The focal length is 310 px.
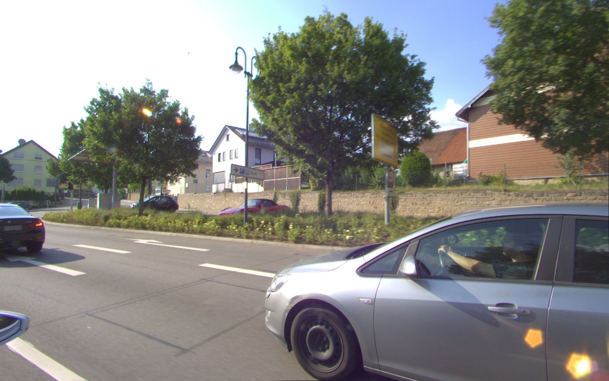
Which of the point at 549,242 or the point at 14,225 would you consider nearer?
the point at 549,242

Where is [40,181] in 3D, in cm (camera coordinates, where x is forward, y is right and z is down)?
(6633, -5632, -314)

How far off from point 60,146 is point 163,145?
1273 cm

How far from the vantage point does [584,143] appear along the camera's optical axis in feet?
27.0

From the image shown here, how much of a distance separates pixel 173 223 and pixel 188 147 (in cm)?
598

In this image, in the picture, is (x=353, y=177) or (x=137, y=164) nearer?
(x=137, y=164)

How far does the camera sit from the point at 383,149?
1041cm

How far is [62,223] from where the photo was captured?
61.0ft

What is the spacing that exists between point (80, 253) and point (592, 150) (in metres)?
15.7

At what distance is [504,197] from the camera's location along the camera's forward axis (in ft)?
52.1

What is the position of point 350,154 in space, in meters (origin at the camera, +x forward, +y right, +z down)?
(12.89, 1.89, -1.68)

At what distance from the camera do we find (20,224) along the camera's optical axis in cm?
804

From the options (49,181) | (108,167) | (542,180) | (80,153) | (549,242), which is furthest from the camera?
(49,181)

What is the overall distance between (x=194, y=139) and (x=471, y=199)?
1612 cm

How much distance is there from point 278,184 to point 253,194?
2843 millimetres

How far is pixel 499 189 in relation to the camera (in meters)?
16.7

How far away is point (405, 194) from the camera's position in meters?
20.0

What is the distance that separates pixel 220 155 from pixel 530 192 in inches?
1700

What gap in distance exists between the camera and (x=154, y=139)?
1865cm

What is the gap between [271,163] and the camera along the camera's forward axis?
42087 millimetres

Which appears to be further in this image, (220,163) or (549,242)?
(220,163)

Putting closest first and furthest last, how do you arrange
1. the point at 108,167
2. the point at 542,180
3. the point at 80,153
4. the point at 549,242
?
the point at 549,242 < the point at 542,180 < the point at 80,153 < the point at 108,167

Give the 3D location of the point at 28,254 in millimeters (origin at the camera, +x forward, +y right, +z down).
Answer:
(8503, -7559, 1518)
